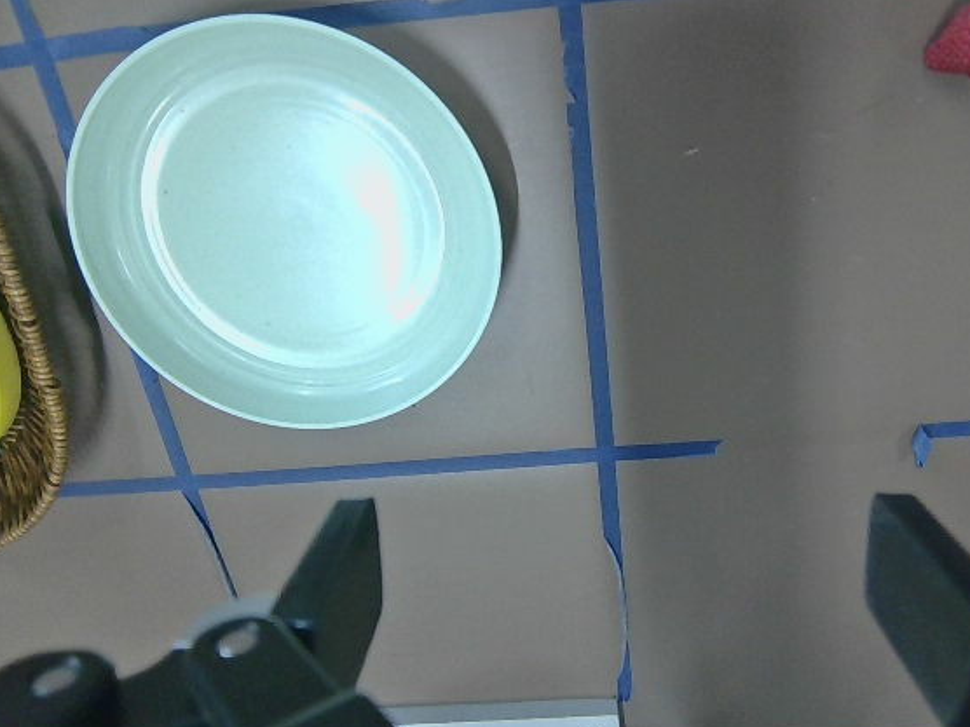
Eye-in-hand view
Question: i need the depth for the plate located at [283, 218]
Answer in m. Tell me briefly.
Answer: Relative to the camera, the plate located at [283, 218] sits at a depth of 0.384 meters.

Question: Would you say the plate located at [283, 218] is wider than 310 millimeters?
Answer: no

